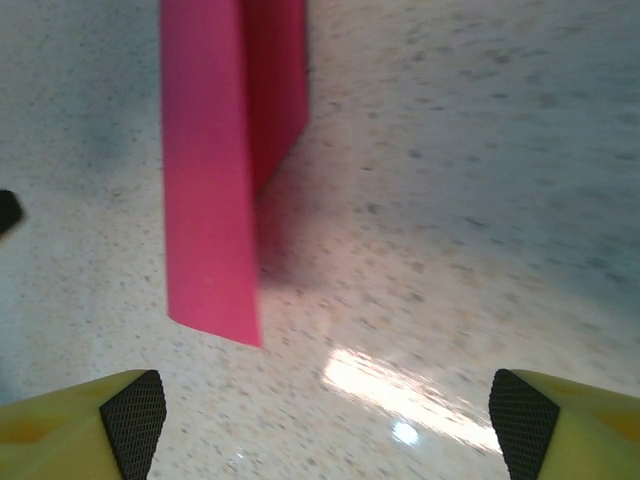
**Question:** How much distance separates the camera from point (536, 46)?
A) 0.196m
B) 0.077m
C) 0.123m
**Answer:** C)

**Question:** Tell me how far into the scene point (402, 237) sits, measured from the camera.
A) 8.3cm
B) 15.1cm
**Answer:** B)

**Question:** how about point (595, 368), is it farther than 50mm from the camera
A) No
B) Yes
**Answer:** B)

